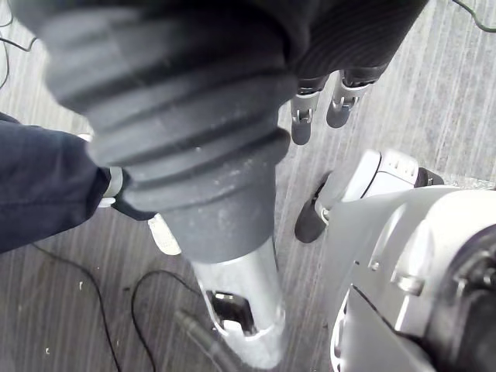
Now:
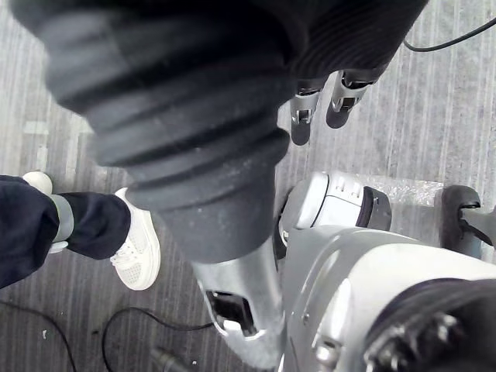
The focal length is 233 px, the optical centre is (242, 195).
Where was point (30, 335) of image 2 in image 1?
[68, 285]
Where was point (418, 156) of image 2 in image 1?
[472, 151]
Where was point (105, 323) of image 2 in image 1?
[136, 282]
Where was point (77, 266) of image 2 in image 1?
[115, 227]
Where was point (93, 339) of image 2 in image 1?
[124, 295]
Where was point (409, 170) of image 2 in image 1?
[460, 166]
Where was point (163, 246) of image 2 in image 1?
hidden
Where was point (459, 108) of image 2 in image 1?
out of view
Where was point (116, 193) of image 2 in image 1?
hidden
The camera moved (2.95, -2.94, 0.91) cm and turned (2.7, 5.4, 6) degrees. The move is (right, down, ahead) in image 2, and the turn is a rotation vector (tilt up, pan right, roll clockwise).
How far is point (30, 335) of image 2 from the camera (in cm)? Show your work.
In image 1: (68, 285)
Lens distortion: too large to triangulate
Depth by eye ≈ 69.6 cm
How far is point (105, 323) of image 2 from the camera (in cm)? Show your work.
In image 1: (136, 282)
Lens distortion: small
Corrected for the turn = (136, 282) rotated by (-2.7, -5.4, -6) degrees = (117, 312)
Shift in x = 117 − 105 = 12 px
Pixels from centre = 117 − 242 = -125 px
Depth = (focal length × move right − pixels from centre × move ahead) / shift = (233 × 2.95 − (-125) × 0.91) / 12 = (687.35 − (-113.75)) / 12 = 801.1 / 12 = 66.8 cm
